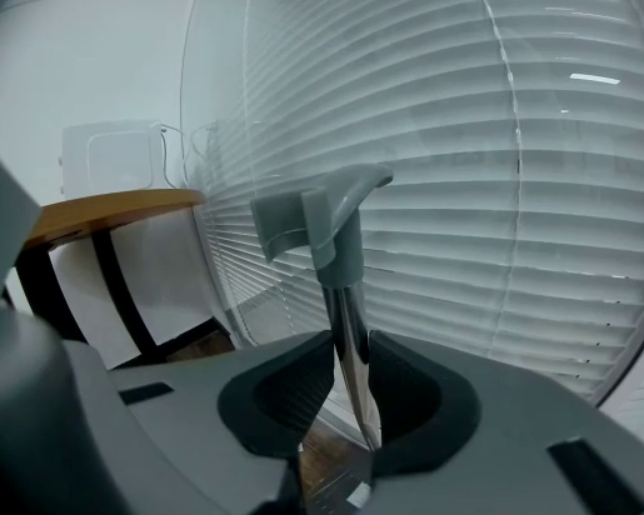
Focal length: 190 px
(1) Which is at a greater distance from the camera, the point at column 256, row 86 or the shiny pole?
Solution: The point at column 256, row 86.
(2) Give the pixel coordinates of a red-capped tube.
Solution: Not visible.
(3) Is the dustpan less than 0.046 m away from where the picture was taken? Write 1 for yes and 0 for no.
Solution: Not visible.
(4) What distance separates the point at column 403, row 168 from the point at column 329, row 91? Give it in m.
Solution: 0.129 m.
